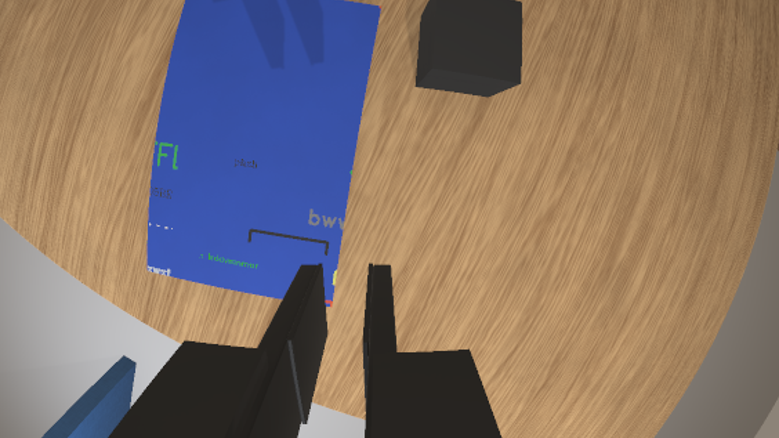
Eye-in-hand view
Among pixel (728,252) and the book, the end effector's fingertips are closer to the book.
Lining my fingers up with the cube takes a sideways move of 0.058 m right.
Distance from the claw tips to pixel (676,264) is estimated at 0.345 m.
